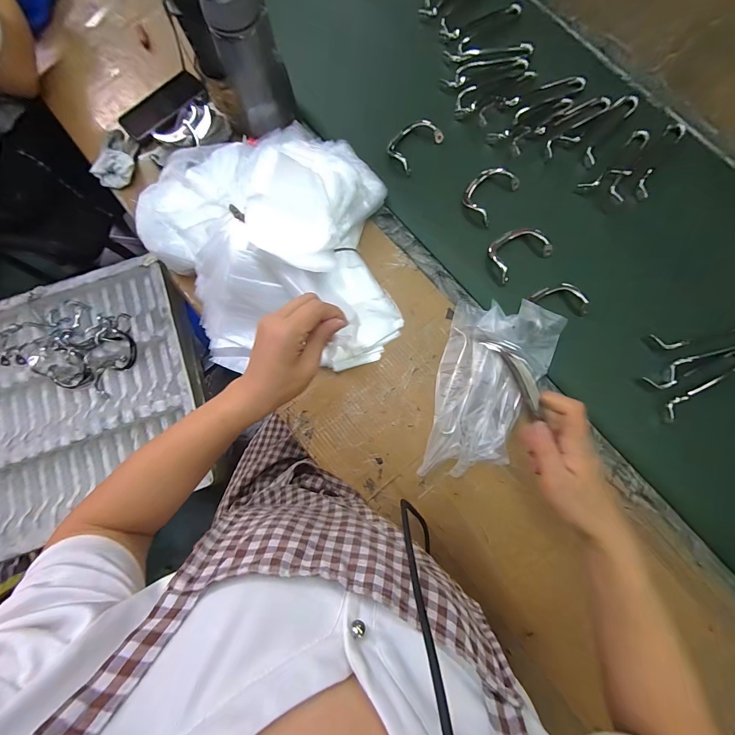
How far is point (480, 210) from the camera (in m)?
0.525
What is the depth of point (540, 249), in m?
0.511
